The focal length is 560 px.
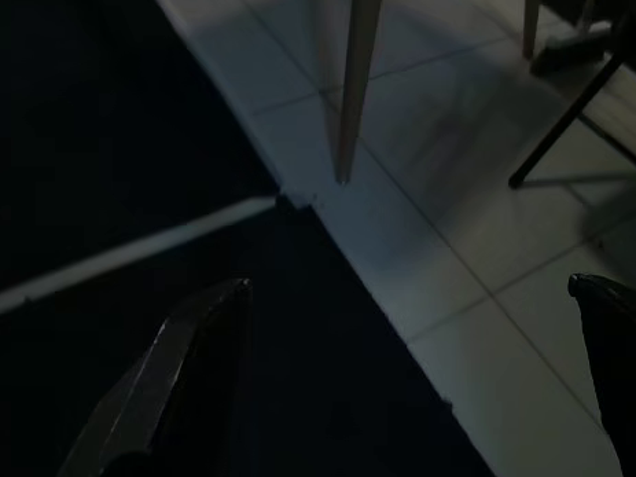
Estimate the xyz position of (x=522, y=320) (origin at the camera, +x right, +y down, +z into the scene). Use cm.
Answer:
(33.0, 13.3, 89.4)

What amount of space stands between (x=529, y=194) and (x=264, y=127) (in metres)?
0.537

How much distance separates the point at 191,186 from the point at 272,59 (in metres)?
0.414

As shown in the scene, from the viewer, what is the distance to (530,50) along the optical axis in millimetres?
1321

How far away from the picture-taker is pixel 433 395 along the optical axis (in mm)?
815

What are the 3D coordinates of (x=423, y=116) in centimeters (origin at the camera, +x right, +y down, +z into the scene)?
(22.6, -26.1, 117.3)

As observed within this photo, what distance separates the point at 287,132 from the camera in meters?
1.115

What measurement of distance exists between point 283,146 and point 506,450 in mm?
651

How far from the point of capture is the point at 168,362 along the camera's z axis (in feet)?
0.265

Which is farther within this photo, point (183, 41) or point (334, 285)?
point (183, 41)

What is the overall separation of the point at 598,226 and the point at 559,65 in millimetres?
495

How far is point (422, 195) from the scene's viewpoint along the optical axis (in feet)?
3.394

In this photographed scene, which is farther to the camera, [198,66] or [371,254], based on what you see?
[198,66]

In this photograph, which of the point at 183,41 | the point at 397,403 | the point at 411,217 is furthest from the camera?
the point at 183,41

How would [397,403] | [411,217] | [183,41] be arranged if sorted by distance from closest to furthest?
1. [397,403]
2. [411,217]
3. [183,41]

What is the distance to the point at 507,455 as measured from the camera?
77.3 centimetres

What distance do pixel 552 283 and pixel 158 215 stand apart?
679 millimetres

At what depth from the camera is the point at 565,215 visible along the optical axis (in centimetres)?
103.0

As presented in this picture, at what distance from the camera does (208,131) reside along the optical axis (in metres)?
1.100

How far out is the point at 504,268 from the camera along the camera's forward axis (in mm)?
949

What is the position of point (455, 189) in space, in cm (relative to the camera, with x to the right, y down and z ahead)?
(26.1, -9.4, 105.0)

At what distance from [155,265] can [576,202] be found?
77.5 centimetres

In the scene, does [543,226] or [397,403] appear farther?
[543,226]
